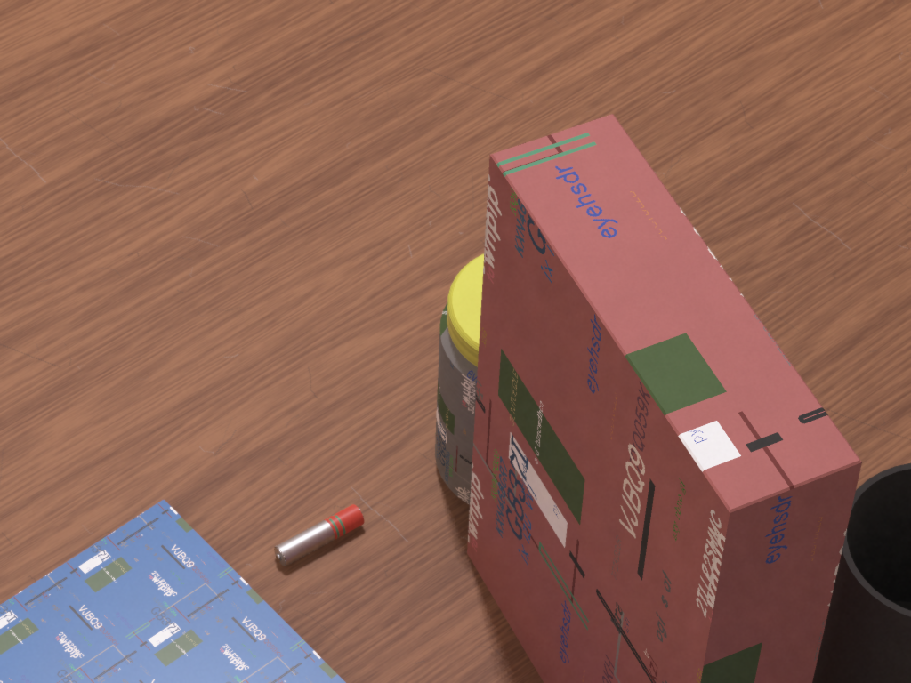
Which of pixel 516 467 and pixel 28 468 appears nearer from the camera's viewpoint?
pixel 516 467

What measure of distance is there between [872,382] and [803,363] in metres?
0.04

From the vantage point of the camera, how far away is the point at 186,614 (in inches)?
51.67

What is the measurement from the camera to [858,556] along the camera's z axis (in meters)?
1.29

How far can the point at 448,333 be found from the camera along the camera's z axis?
4.282 feet

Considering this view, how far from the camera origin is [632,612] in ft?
3.82

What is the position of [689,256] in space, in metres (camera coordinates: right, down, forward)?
(0.090, -0.033, 1.111)

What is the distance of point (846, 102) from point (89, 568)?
1.624ft

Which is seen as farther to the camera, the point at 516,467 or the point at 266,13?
the point at 266,13

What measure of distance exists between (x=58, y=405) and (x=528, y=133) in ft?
0.98

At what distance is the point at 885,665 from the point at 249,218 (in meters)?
0.43

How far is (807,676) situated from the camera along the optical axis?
1.16 metres

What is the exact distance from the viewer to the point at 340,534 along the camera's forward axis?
1348mm

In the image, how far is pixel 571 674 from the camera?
1.26 meters

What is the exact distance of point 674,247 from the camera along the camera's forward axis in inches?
43.85

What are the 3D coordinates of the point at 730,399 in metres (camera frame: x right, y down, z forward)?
(0.101, 0.021, 1.066)

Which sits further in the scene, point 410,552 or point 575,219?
point 410,552
